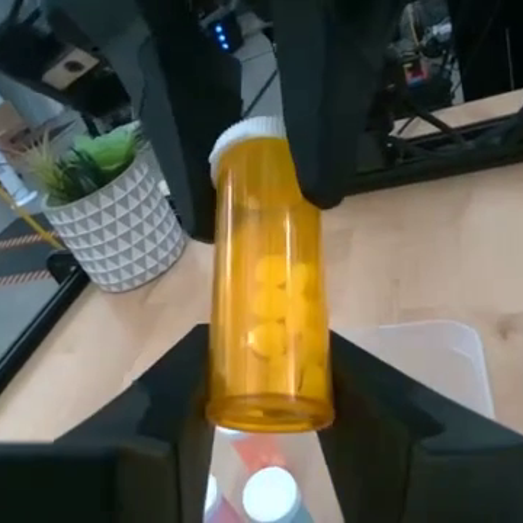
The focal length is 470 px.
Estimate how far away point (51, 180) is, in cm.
51.2
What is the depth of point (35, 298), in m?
2.723
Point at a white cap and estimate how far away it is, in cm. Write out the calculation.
Location: (269, 493)
Endpoints: (243, 494), (299, 494)
Size in pixels = 299 − 243 = 56 px
True size ≈ 2.7 cm
Depth = focal length × true size / size in pixels = 470 × 2.7 / 56 = 22.7 cm
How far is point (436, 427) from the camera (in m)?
0.061
